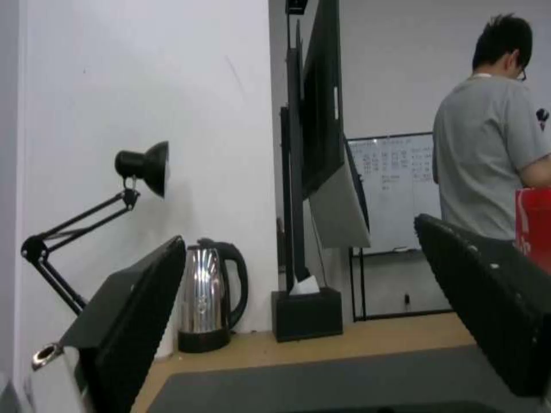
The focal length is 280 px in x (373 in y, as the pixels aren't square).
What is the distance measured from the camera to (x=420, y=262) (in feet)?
9.684

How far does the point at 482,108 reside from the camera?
1092mm

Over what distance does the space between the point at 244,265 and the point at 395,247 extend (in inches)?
88.93

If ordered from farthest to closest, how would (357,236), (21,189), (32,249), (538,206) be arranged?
(357,236), (21,189), (32,249), (538,206)

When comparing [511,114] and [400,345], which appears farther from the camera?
[511,114]

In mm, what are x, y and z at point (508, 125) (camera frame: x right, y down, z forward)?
(885, -237, 1035)

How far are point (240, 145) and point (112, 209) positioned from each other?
0.451 metres

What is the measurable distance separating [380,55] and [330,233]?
187.7 cm

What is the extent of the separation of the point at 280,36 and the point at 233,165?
258.3 centimetres

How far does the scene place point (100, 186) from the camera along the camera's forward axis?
36.01 inches

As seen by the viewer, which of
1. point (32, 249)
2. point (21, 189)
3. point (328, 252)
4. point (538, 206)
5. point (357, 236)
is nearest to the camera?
point (538, 206)

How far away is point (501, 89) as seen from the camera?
3.516 ft

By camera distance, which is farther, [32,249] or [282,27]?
[282,27]

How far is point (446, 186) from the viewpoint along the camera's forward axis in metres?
1.254

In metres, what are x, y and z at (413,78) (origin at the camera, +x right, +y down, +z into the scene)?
(1.526, -1.078, 3.028)

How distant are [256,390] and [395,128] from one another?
2.946m

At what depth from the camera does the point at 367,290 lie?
2.965m

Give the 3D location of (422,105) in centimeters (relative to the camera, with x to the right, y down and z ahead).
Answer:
(161.5, -84.9, 300.5)

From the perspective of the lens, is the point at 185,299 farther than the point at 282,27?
No

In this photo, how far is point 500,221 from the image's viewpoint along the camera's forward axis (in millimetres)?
1071

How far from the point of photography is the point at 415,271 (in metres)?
2.952

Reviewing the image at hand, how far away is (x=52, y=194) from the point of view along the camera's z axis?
35.70 inches

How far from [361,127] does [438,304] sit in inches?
64.45
